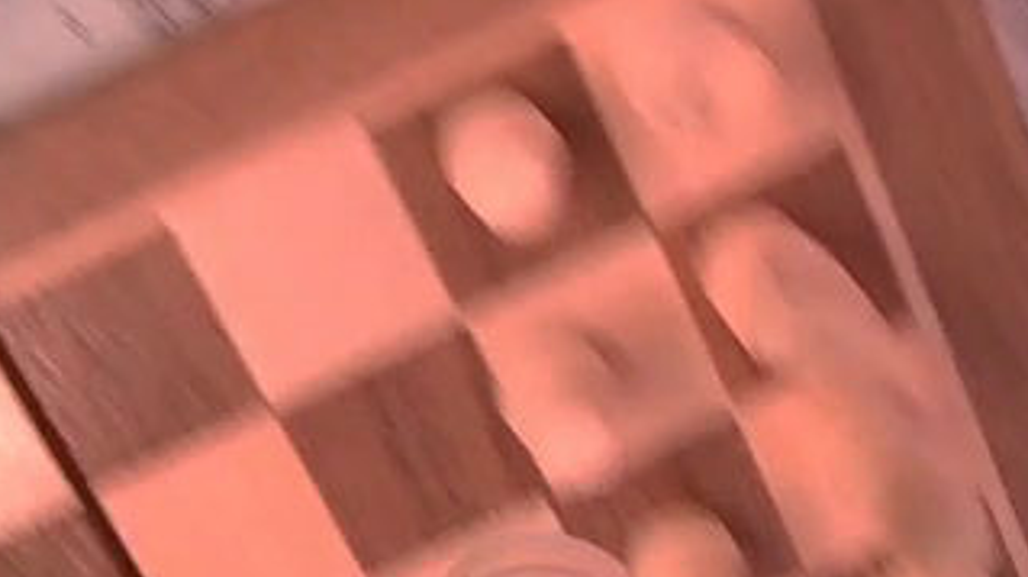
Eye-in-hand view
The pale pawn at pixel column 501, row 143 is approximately 21 mm in width.
